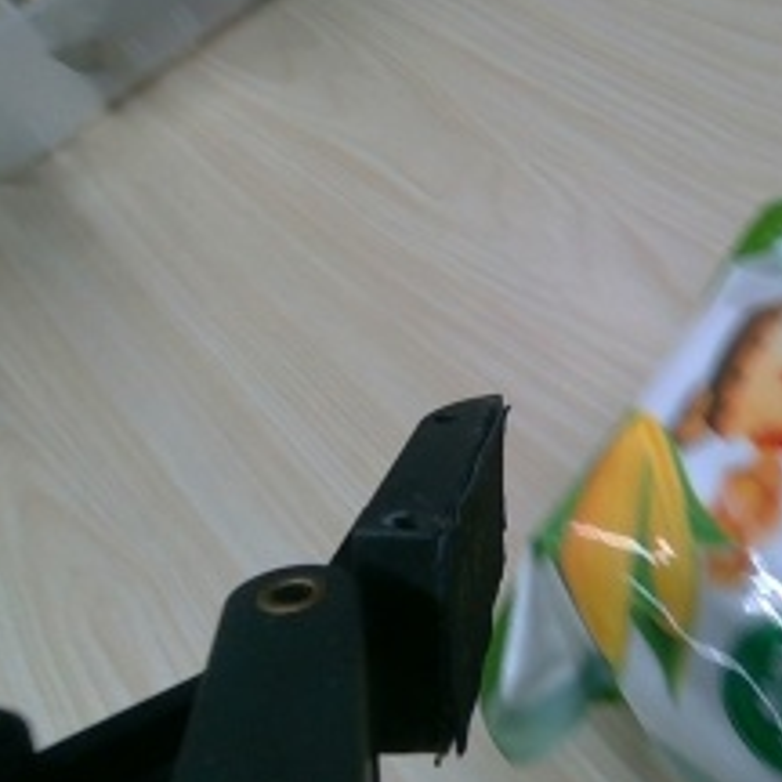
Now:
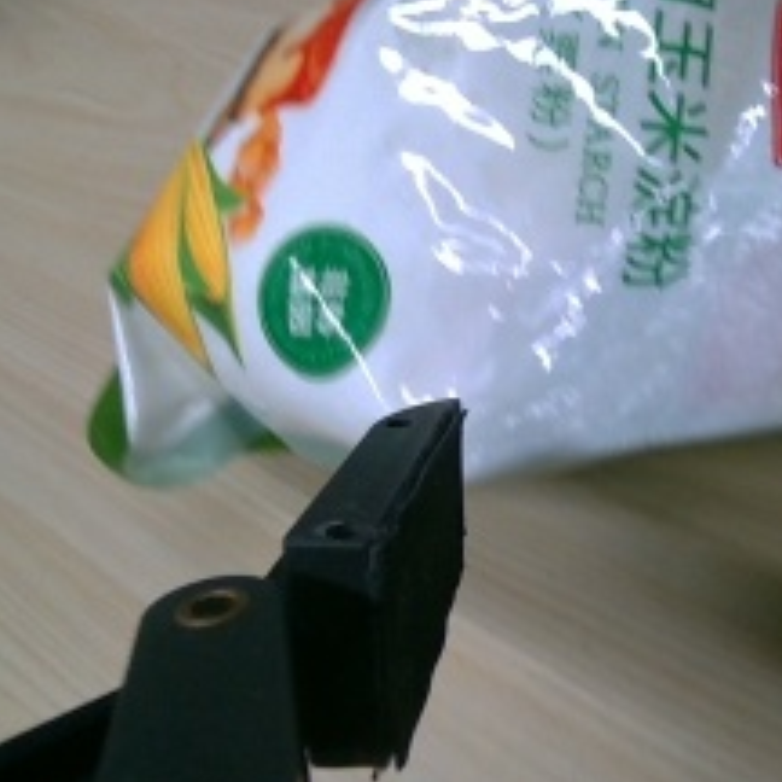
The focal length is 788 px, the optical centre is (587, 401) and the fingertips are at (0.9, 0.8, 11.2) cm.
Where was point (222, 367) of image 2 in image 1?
[642, 687]
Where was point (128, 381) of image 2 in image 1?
[516, 635]
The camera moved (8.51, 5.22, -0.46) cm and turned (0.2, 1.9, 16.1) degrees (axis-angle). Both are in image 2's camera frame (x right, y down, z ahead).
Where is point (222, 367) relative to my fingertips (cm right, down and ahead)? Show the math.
In image 1: (642, 687)
Lens distortion: small
With the camera's turn undone = (642, 687) rotated by (-0.2, -1.9, -16.1) degrees = (693, 666)
Disparity in x = 693 - 222 = 471 px
Pixels from centre = 693 - 587 = 106 px
Depth = (focal length · move right - pixels from centre · move ahead) / disparity = (788 · 8.51 - 106 · (-0.46)) / 471 = (6705.88 - (-48.76)) / 471 = 6754.64 / 471 = 14.3 cm
Right of the camera = (x - centre x) · depth / focal length = (222 - 587) · 14.3 / 788 = -6.6 cm
Down from the camera = (y - centre y) · depth / focal length = (367 - 401) · 14.3 / 788 = -0.6 cm
Offset = (right, down, depth) - fingertips = (-6.6, -0.6, 14.3) - (0.9, 0.8, 11.2) = (-7.5, -1.4, 3.1) cm
Between the fingers? no
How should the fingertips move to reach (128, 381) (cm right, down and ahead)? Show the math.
In image 1: (516, 635)
Lens distortion: small
With the camera's turn undone = (516, 635) rotated by (-0.2, -1.9, -16.1) degrees = (558, 653)
Disparity in x = 558 - 128 = 430 px
Pixels from centre = 558 - 587 = -29 px
Depth = (focal length · move right - pixels from centre · move ahead) / disparity = (788 · 8.51 - (-29) · (-0.46)) / 430 = (6705.88 - 13.34) / 430 = 6692.54 / 430 = 15.6 cm
Right of the camera = (x - centre x) · depth / focal length = (128 - 587) · 15.6 / 788 = -9.1 cm
Down from the camera = (y - centre y) · depth / focal length = (381 - 401) · 15.6 / 788 = -0.4 cm
Offset = (right, down, depth) - fingertips = (-9.1, -0.4, 15.6) - (0.9, 0.8, 11.2) = (-10.0, -1.2, 4.4) cm
Between the fingers? no
